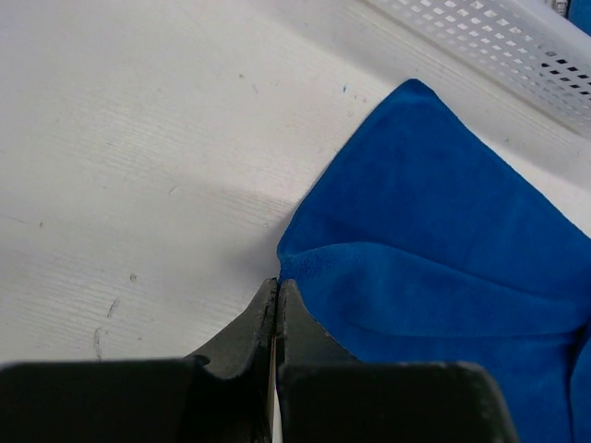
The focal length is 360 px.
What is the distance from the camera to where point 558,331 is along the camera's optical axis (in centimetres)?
32.7

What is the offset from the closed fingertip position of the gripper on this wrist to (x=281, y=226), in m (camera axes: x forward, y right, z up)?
(0.110, -0.006, 0.023)

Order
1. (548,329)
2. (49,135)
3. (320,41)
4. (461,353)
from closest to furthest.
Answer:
(49,135) → (320,41) → (461,353) → (548,329)

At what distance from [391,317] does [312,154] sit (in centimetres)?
13.6

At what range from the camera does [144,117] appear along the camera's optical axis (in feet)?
0.761

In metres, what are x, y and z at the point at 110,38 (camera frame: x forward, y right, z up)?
(0.226, -0.121, 0.118)

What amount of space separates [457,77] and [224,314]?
0.266 metres

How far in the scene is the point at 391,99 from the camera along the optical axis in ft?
0.925

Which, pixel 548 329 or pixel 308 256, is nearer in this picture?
pixel 308 256

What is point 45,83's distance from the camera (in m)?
0.216

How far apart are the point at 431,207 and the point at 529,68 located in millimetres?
122

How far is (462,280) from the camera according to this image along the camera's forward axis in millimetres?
295

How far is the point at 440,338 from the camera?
11.50 inches

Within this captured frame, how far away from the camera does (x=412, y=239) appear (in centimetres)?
28.7

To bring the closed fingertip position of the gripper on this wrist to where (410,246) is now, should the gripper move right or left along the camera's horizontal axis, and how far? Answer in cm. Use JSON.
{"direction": "right", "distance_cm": 9.5}

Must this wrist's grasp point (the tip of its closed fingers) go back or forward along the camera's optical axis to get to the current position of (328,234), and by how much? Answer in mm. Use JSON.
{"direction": "forward", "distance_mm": 118}

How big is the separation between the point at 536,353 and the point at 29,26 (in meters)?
0.459

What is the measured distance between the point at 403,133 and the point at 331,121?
0.061 metres

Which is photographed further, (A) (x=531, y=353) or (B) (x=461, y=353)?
(A) (x=531, y=353)

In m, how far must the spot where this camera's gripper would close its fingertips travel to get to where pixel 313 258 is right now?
0.101

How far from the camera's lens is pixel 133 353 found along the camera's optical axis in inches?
9.08

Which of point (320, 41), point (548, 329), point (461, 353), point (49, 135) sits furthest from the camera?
point (548, 329)

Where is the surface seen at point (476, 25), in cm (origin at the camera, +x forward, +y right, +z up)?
(23.5, 11.5, 13.1)

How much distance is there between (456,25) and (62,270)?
305mm

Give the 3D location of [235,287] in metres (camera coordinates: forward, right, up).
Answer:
(0.249, -0.046, -0.043)

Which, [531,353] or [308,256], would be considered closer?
[308,256]

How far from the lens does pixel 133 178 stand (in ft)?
0.755
